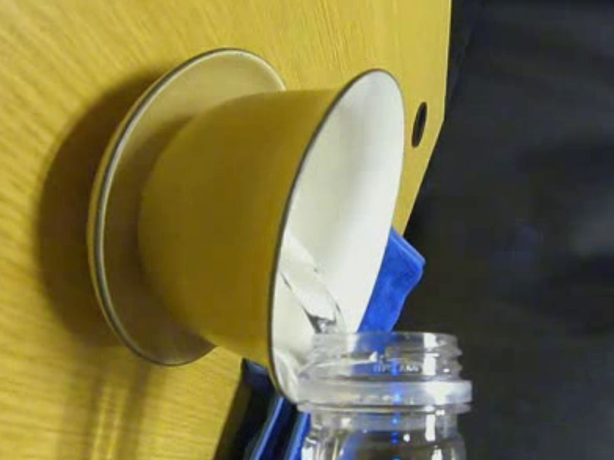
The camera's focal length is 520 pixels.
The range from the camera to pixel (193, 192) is 3 inches.
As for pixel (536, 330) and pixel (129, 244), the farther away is pixel (536, 330).
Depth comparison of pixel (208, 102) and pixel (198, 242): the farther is pixel (208, 102).
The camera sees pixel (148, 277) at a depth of 3 inches.
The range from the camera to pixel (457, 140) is 25 inches.
